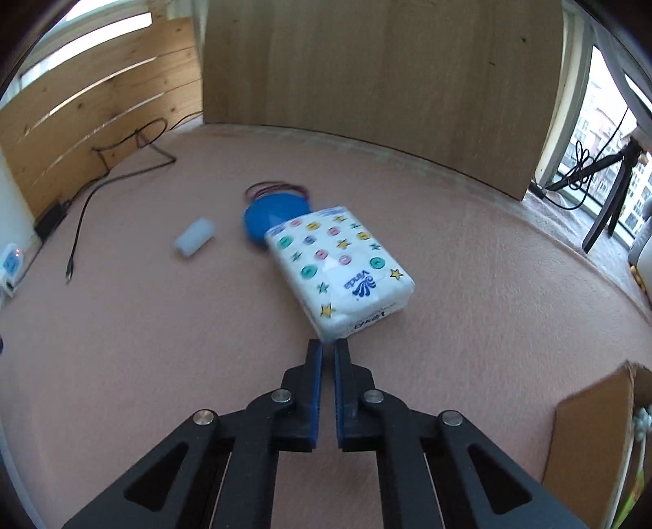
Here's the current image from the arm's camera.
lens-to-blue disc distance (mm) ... 171
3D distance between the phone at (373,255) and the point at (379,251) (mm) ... Not found
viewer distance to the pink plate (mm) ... No pink plate in view
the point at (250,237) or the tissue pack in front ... tissue pack
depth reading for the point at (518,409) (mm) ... 101
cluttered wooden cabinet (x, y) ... No cluttered wooden cabinet visible
